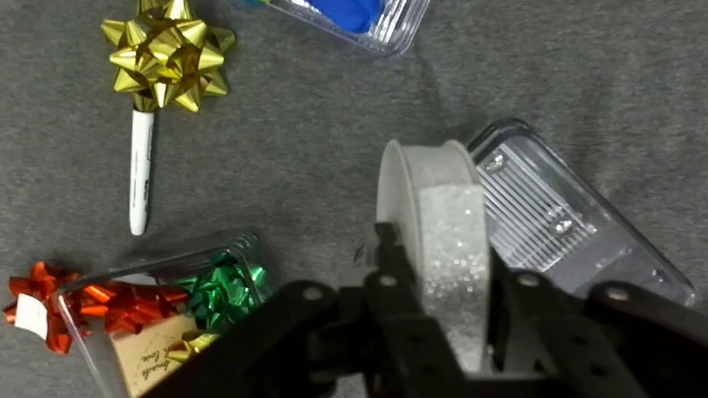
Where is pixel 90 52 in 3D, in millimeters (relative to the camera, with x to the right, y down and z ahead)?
(-165, -92, 322)

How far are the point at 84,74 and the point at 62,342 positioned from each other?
0.611ft

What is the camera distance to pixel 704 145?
0.28 metres

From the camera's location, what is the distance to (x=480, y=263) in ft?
0.45

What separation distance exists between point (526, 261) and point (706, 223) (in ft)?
0.32

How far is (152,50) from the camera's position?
11.09 inches

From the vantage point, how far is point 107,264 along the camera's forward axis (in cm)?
36.7

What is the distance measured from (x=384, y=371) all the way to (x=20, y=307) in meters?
0.35

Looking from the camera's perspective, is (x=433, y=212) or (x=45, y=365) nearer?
(x=433, y=212)

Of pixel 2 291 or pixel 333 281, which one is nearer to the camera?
pixel 333 281

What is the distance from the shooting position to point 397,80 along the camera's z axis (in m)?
0.30

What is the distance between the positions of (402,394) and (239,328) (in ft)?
0.13

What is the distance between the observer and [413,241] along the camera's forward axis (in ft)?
0.47

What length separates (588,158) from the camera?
0.29 metres

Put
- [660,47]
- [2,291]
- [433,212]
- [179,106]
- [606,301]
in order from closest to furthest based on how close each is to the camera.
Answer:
[606,301]
[433,212]
[660,47]
[179,106]
[2,291]

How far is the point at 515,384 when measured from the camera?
3.77 inches

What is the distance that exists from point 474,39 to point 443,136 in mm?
55

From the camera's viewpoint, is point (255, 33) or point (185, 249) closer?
point (255, 33)

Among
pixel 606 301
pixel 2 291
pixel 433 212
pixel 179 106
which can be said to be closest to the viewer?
pixel 606 301

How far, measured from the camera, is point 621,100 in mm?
284

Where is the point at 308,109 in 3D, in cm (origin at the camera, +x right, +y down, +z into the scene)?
(-2.8, -5.4, 31.3)

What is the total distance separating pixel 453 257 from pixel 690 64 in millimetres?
217

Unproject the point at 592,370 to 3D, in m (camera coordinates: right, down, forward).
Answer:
(0.041, 0.029, 0.090)
